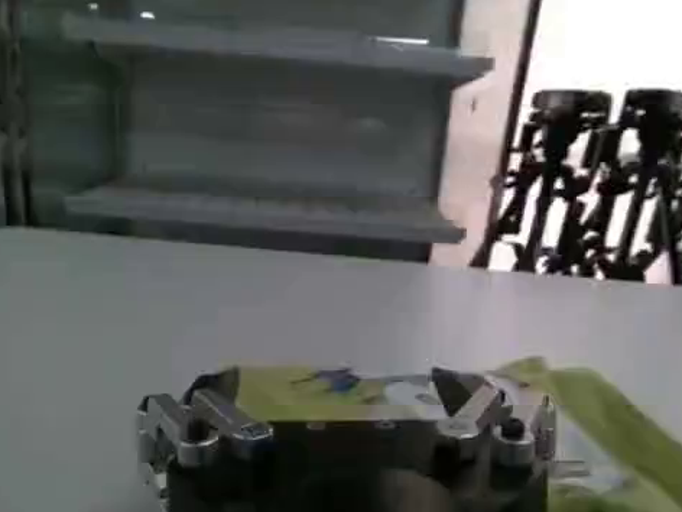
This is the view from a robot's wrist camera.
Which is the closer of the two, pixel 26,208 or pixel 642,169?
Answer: The nearer one is pixel 26,208.
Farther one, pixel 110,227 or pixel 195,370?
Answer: Pixel 110,227 lies farther out.
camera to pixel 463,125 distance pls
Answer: About 1.23 metres.
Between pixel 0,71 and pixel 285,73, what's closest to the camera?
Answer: Pixel 0,71 is closest.
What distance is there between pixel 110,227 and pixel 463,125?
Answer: They're about 1.01 metres apart.
